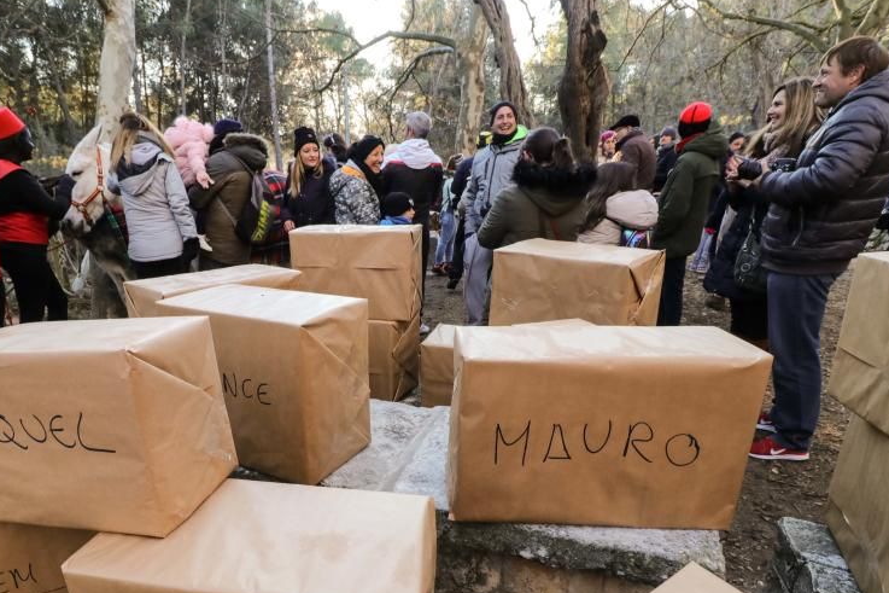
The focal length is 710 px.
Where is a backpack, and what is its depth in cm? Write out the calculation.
Position in the image: (252, 210)
Endpoints: (241, 160), (252, 243)
Apparent span = √((252 − 241)² + (243 − 160)²) = 84 px
Real span ≈ 43.9 cm
Depth = focal length × real span / apparent span = 710 × 43.9 / 84 = 371.1 cm
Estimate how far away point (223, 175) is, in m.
3.626
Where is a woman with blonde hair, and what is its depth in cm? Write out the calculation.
Position in the image: (754, 207)
Endpoints: (732, 332), (790, 79)
Apparent span = √((790 − 732)² + (332 − 79)²) = 260 px
Real span ≈ 115.9 cm
Depth = focal length × real span / apparent span = 710 × 115.9 / 260 = 316.5 cm
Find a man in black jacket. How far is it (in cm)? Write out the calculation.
Position in the image: (826, 225)
Endpoints: (765, 457), (873, 40)
Apparent span = √((873 − 765)² + (457 − 40)²) = 431 px
Real span ≈ 152.1 cm
Depth = focal length × real span / apparent span = 710 × 152.1 / 431 = 250.6 cm
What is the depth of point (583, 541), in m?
1.734
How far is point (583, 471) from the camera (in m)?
1.706
